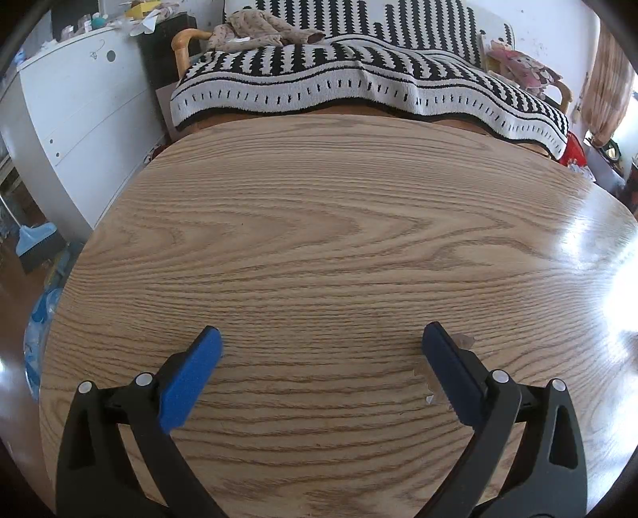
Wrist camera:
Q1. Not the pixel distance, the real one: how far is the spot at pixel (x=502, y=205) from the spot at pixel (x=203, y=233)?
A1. 25.2 centimetres

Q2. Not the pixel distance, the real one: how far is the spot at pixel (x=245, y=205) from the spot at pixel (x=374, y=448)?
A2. 17.3 centimetres

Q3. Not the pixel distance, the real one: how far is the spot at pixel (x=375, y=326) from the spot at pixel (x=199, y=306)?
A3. 9.8 centimetres

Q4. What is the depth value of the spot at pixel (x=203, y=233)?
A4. 15.9 centimetres

